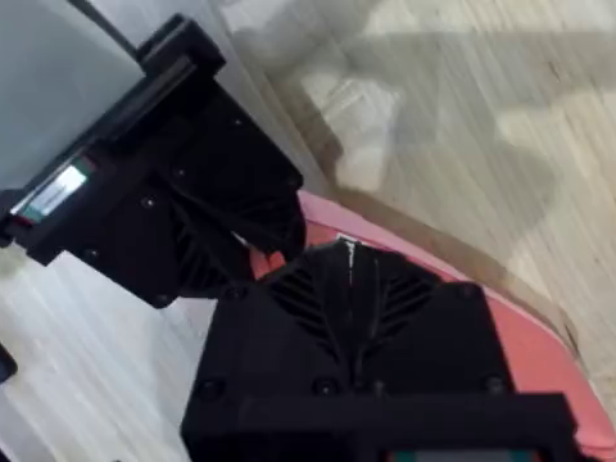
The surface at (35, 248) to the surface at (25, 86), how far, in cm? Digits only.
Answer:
7.4
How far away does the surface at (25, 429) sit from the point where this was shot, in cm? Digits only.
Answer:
40.8
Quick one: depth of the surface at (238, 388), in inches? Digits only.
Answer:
5.3
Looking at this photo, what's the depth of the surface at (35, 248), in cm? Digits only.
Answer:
17.0
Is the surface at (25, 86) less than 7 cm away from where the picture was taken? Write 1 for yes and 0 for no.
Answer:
0
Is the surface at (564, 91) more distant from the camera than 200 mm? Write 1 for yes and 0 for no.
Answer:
1
